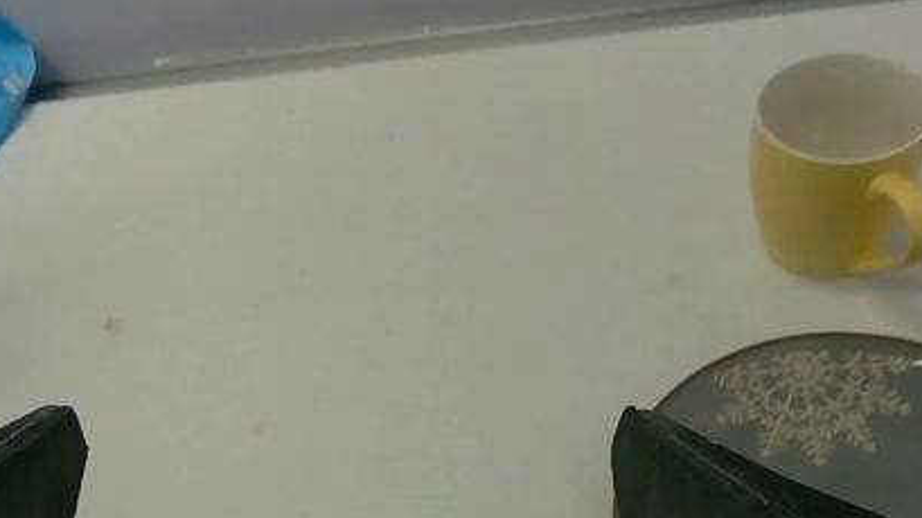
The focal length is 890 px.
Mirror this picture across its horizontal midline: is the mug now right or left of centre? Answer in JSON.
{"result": "right"}
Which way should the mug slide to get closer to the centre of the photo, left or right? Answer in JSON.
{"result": "left"}
